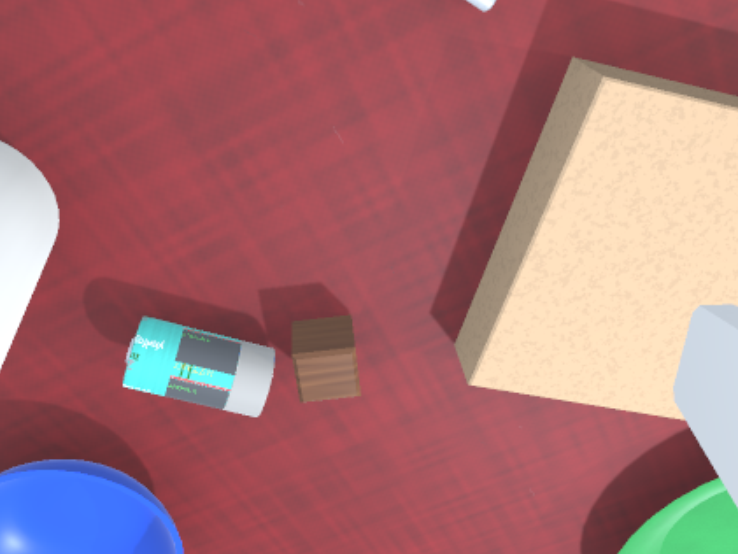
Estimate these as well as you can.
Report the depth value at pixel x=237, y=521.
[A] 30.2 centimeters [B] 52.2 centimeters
A
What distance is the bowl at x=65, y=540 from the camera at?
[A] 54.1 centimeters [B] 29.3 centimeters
B
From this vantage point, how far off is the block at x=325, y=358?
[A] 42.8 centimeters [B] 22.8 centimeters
B
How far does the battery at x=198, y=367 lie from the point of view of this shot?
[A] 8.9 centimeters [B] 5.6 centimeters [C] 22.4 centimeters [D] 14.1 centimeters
C
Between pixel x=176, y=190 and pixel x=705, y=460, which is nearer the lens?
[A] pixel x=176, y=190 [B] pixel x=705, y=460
A
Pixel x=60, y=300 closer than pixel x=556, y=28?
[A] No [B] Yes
A
